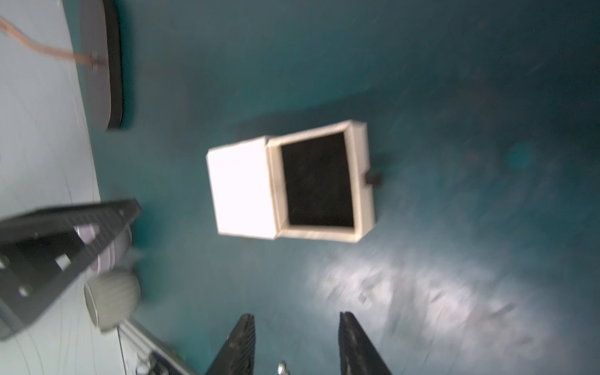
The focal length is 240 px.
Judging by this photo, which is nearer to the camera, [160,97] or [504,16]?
[504,16]

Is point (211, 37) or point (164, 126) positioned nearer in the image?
point (211, 37)

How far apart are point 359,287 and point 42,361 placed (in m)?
0.775

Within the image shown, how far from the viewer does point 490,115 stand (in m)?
0.149

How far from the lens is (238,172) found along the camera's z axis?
0.726ft

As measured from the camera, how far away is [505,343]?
15.7 centimetres

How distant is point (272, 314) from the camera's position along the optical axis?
270mm

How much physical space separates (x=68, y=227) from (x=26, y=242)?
0.021 metres

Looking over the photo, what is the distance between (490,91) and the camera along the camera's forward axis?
148mm

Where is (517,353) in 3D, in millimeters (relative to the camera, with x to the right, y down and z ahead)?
(135, 97, 154)

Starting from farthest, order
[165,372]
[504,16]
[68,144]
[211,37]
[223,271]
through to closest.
[68,144] → [165,372] → [223,271] → [211,37] → [504,16]

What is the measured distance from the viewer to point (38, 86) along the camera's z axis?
495 mm

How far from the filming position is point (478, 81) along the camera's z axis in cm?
15.0

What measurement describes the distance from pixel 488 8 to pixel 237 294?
331mm

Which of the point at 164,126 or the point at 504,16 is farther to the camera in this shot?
the point at 164,126

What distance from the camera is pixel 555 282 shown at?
14.2cm

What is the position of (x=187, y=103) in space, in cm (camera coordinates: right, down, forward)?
(-14.9, -10.4, 31.1)

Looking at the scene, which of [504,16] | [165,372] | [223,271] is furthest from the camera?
[165,372]

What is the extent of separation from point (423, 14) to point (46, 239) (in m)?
0.281

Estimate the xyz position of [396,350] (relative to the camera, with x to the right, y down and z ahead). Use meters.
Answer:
(0.077, 0.124, 0.196)

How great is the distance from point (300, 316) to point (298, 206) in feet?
0.386

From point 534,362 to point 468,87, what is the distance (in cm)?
16.1

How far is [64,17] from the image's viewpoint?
543mm
